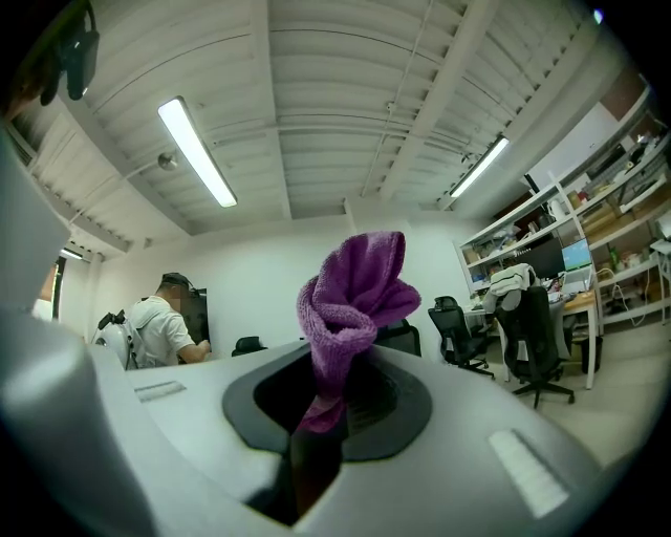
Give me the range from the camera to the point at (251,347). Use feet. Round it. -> 5 ft or so.
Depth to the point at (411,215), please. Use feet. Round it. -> Its depth is about 8 ft.
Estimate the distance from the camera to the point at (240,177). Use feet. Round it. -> I'd estimate 5 ft.
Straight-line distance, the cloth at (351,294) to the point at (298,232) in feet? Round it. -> Just about 7 ft.
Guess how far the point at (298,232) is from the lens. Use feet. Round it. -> 7 ft from the camera.
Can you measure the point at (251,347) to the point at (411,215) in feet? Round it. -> ~10 ft
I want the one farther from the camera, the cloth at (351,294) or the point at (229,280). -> The point at (229,280), I'd say.
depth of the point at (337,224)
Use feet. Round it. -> Roughly 7 ft from the viewpoint.
